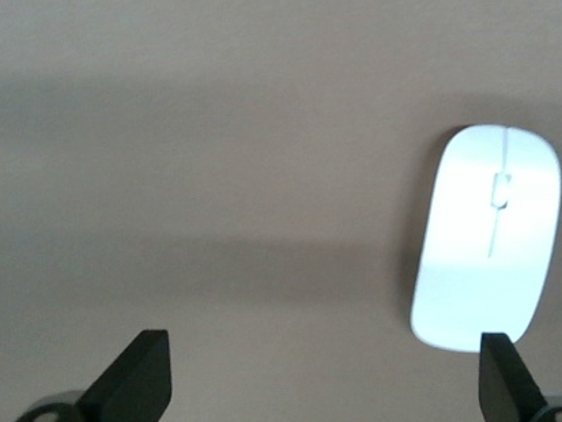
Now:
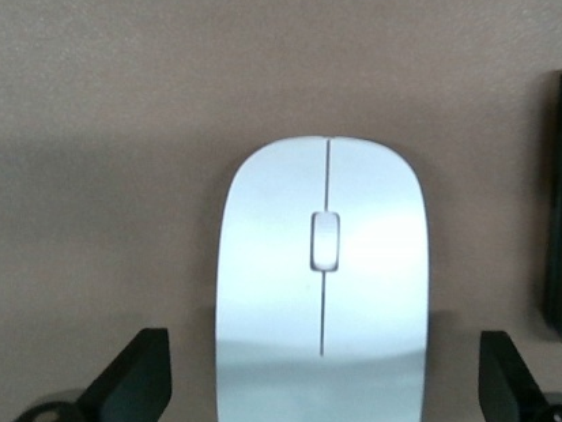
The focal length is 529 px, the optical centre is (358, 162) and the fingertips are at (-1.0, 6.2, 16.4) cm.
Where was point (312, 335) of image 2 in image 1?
[485, 245]
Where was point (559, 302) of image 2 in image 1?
out of view
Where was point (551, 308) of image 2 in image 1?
out of view
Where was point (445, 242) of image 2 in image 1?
out of view
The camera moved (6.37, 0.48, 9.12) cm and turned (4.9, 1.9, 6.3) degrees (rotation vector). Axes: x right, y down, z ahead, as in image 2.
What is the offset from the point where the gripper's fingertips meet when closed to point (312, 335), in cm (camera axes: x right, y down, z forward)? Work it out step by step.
Same point in image 1: (485, 245)
Lens distortion: small
Without the rotation = (485, 245) rotated by (-4.9, -1.9, -6.3) degrees = (479, 277)
Parallax in x = 479 - 312 = 167 px
Pixels from centre = 479 - 358 = 121 px
Depth = (focal length * move right - pixels from centre * move ahead) / parallax = (529 * 6.37 - 121 * 9.12) / 167 = (3369.73 - 1103.52) / 167 = 2266.21 / 167 = 13.6 cm
Right of the camera = (x - centre x) * depth / focal length = (312 - 358) * 13.6 / 529 = -1.2 cm
Down from the camera = (y - centre y) * depth / focal length = (335 - 162) * 13.6 / 529 = 4.4 cm
Offset = (right, down, depth) - fingertips = (-1.2, 4.4, 13.6) - (-1.0, 6.2, 16.4) = (-0.2, -1.8, -2.8) cm
Between the fingers? no
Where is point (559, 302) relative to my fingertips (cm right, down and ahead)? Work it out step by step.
Same point in image 1: out of view, so can't triangulate
Depth by eye: about 15.1 cm
Right of the camera = (x - centre x) * depth / focal length = (559 - 358) * 15.1 / 529 = 5.7 cm
Down from the camera = (y - centre y) * depth / focal length = (302 - 162) * 15.1 / 529 = 4.0 cm
Offset = (right, down, depth) - fingertips = (5.7, 4.0, 15.1) - (-1.0, 6.2, 16.4) = (6.7, -2.2, -1.3) cm
Between the fingers? no
